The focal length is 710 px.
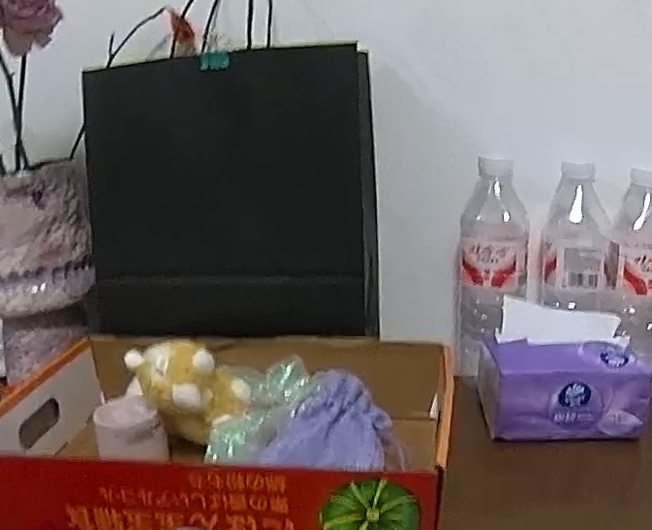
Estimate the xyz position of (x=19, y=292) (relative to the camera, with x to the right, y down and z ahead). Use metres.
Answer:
(-0.301, 0.015, 0.674)

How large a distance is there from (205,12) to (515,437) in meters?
0.507

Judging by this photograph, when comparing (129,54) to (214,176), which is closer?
(214,176)

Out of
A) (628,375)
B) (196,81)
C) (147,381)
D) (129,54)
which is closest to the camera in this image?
(147,381)

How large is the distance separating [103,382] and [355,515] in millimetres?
348

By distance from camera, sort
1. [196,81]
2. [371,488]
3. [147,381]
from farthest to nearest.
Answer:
[196,81] > [147,381] > [371,488]

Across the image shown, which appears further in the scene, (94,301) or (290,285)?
(94,301)

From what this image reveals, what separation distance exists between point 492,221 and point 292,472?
0.355m

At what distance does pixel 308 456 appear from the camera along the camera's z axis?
1.607 feet

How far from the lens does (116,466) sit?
41.0 centimetres

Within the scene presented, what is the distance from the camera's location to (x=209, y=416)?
530 mm

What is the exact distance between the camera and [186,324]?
2.133 feet

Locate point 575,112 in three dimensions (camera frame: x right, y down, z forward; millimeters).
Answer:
(239, -159, 669)

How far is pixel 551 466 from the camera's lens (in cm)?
52.7

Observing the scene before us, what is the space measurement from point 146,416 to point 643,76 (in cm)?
55.4

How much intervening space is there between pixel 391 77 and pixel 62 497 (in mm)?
488

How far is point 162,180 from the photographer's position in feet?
2.071

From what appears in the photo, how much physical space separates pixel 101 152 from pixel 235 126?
129 millimetres

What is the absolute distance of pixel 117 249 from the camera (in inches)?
25.57

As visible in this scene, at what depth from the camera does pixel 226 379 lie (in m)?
0.547

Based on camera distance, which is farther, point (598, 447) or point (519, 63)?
point (519, 63)

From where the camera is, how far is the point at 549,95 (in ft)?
2.201

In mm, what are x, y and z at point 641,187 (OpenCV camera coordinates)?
(293, -88, 635)
